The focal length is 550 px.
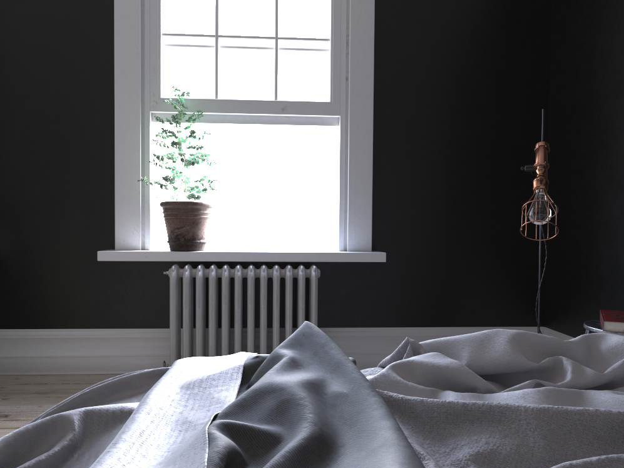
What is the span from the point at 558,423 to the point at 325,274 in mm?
3179

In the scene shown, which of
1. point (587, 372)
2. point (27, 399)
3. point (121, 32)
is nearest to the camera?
point (587, 372)

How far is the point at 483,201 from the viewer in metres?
4.27

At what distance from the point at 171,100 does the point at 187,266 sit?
1.16m

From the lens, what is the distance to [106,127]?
405 cm

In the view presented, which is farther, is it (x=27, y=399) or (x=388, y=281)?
(x=388, y=281)

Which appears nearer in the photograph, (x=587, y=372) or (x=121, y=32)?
(x=587, y=372)

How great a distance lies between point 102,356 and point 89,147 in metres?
1.53

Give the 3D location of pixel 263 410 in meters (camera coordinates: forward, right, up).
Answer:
(1.05, -0.09, -0.34)

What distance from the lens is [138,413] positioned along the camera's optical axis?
111 cm

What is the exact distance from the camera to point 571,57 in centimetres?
399

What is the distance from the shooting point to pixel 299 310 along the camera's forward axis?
379 centimetres

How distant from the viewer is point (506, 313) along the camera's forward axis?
169 inches

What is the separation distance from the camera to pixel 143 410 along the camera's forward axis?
44.5 inches

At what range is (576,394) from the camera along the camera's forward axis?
1220 millimetres

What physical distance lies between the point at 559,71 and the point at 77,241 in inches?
148

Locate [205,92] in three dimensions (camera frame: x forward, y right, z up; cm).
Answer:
(402, -77, 102)

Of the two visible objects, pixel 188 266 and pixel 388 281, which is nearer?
pixel 188 266

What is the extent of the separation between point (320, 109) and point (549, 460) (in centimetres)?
337

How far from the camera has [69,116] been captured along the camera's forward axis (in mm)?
4030

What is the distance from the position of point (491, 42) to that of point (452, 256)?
165cm

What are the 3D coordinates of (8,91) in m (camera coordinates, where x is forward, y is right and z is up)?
(4.00, -2.18, 1.02)

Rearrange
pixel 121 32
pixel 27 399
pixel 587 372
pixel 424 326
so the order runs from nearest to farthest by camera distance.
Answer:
pixel 587 372
pixel 27 399
pixel 121 32
pixel 424 326
